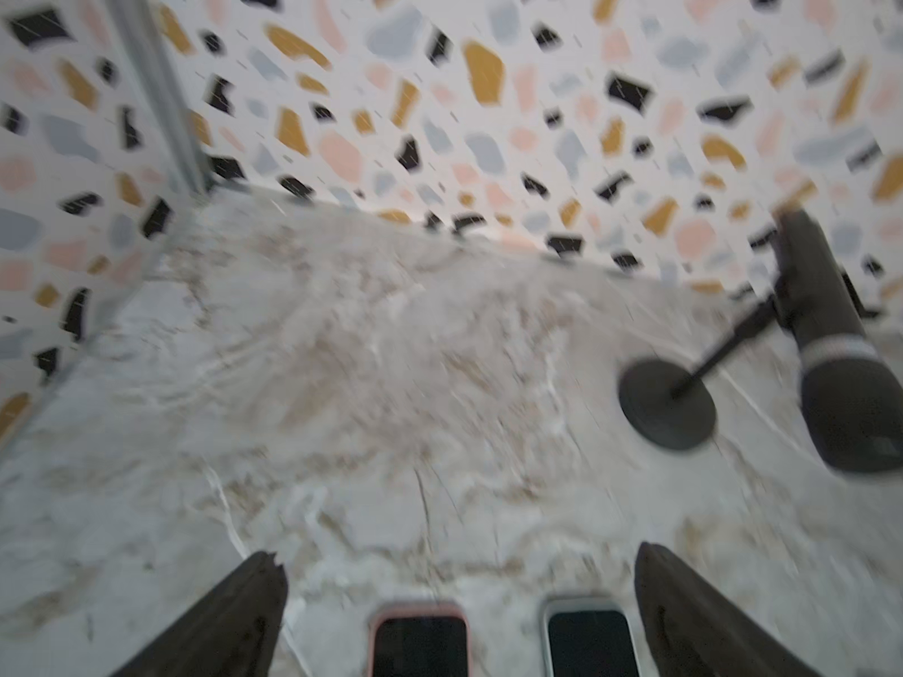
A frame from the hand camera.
1. Guess how far the pink-cased phone is from the lens. Measure in m. Roughly is fine.
0.30 m
2. what correction lines the end effector up with the pink-cased phone? horizontal and vertical
Measure in m. Roughly is fine.
0.04 m left, 0.21 m down
